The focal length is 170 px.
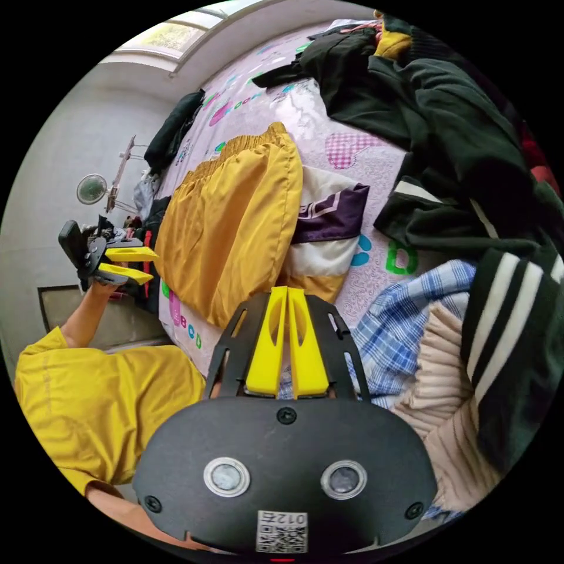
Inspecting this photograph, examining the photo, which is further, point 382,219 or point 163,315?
point 163,315

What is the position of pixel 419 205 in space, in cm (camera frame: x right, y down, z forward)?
(14.1, -8.6, 12.5)

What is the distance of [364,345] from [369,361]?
18 mm

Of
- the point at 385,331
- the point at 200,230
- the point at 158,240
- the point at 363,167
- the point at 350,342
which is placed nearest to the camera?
the point at 350,342

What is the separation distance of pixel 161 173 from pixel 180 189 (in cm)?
78.8

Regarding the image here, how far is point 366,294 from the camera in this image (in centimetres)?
18.7

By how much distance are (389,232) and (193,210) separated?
16.18 inches

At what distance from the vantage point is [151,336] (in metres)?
1.85

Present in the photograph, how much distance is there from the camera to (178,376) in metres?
0.33

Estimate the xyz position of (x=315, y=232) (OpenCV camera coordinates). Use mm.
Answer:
(38, -69, 196)

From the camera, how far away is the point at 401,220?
0.471 ft

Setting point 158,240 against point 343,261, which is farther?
point 158,240

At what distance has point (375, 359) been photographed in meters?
0.14

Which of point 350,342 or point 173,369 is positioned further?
point 173,369

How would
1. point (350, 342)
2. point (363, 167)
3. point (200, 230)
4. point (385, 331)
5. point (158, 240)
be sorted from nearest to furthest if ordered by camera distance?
point (350, 342) < point (385, 331) < point (363, 167) < point (200, 230) < point (158, 240)

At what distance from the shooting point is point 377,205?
6.73 inches

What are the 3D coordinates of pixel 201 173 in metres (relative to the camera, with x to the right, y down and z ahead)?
(-0.220, -0.305, 0.344)

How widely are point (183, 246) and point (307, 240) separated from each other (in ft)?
1.05

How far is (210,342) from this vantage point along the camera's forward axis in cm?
37.3

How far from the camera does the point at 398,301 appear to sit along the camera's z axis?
0.404 feet

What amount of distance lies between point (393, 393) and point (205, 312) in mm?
334

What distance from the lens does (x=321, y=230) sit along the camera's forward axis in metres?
0.19

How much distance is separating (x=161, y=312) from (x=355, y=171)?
78.8cm
